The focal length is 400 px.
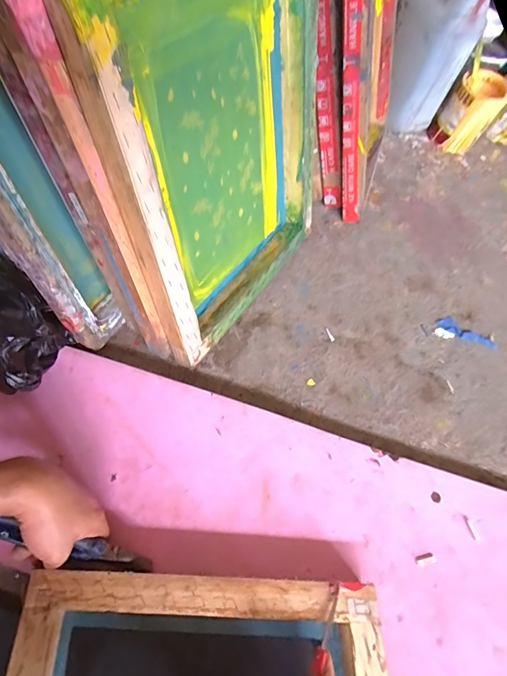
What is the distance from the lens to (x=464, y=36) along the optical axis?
778 millimetres

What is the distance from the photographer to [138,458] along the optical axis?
0.51 meters

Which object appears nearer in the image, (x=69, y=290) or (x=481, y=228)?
(x=69, y=290)

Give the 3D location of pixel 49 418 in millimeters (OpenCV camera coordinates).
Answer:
(-267, 104, 495)

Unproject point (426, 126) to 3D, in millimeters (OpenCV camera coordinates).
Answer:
(393, -491, 945)

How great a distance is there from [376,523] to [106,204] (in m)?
0.50

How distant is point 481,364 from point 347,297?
0.24 metres

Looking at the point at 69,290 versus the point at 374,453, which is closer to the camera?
the point at 69,290

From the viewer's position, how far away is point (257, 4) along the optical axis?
1.464 feet

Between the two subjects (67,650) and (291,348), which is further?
(291,348)

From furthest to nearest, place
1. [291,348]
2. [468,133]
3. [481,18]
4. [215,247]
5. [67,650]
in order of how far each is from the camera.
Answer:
[468,133] → [481,18] → [291,348] → [215,247] → [67,650]

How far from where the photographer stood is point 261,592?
445 millimetres

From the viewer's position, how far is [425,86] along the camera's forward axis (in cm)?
84.4

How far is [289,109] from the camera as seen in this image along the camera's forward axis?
22.59 inches

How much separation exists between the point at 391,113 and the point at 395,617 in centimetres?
94.6

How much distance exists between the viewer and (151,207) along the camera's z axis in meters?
0.39

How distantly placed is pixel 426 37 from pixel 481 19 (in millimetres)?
90

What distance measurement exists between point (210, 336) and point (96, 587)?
33.4 centimetres

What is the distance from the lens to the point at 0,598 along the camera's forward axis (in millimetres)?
421

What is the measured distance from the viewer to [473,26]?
76.9 cm

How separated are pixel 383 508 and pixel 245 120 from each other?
53.8 centimetres

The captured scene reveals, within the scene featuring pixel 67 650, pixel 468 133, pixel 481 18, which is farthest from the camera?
pixel 468 133

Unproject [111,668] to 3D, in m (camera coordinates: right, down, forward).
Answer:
(-0.151, 0.344, 0.418)
